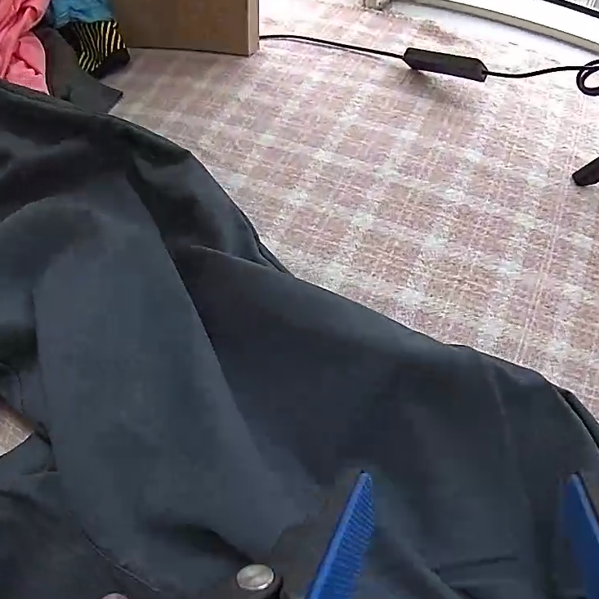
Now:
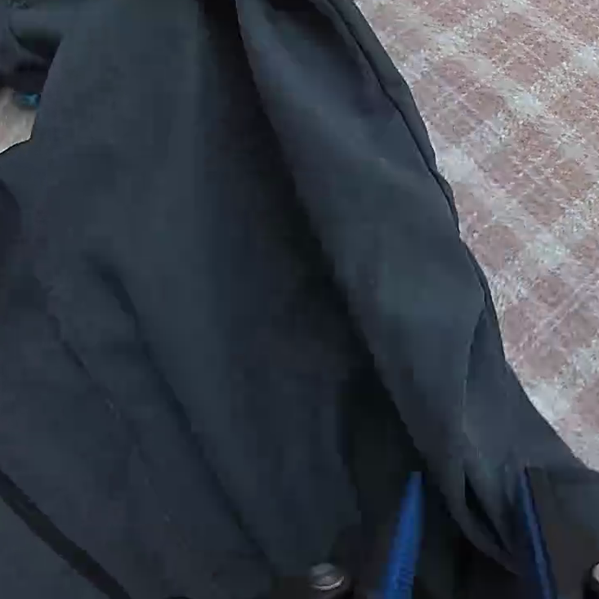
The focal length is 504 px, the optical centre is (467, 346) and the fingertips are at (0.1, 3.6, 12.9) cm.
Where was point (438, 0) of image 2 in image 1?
[310, 238]
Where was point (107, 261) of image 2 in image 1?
[172, 523]
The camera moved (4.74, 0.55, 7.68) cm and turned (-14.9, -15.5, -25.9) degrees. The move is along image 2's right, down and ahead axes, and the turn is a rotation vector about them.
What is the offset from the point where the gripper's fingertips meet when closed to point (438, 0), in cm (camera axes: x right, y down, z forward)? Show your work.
Match in image 1: (310, 238)
Lens distortion: large, but it mostly cancels out here
Corrected for the turn = (310, 238) rotated by (14.9, 15.5, 25.9) degrees = (536, 66)
Shift in x = 536 - 438 = 98 px
Pixels from centre = 536 - 467 = 69 px
Depth = (focal length × move right - pixels from centre × move ahead) / shift = (504 × 4.74 - 69 × 7.68) / 98 = (2388.96 - 529.92) / 98 = 1859.04 / 98 = 19.0 cm
Right of the camera ≈ -1.3 cm
Down from the camera ≈ -15.8 cm
From the fingertips = (right, down, depth) - fingertips = (-1.3, -15.8, 19.0) - (0.1, 3.6, 12.9) = (-1.4, -19.4, 6.1) cm
Between the fingers? no
